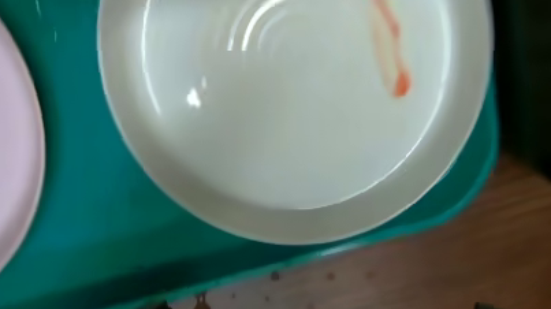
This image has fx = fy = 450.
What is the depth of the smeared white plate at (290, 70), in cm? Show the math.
Actual span ≈ 18.7 cm
Opposite edges: (103, 82), (488, 82)
Span in the image = 488 − 103 = 385 px
Depth = focal length × actual span ÷ span in the image = 450 × 18.7 ÷ 385 = 21.9 cm
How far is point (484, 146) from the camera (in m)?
0.24
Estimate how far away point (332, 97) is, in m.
0.23
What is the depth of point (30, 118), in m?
0.20
